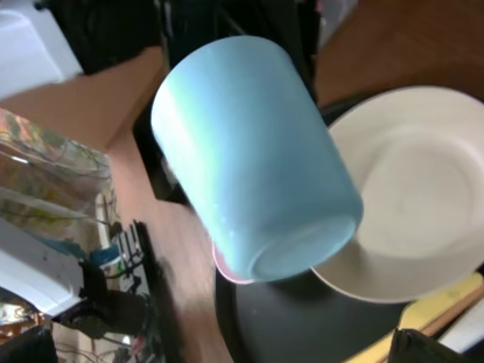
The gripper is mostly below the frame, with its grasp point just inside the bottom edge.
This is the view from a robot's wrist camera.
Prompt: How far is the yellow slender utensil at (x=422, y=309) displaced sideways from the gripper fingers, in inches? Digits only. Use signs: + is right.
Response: 6.8

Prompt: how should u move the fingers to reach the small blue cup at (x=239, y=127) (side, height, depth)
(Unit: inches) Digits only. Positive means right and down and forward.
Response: 0.2, -1.6, 2.7

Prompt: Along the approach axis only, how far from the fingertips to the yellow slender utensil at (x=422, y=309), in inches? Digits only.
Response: 7.6

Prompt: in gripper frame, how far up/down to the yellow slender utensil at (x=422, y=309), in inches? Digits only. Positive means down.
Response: 5.8

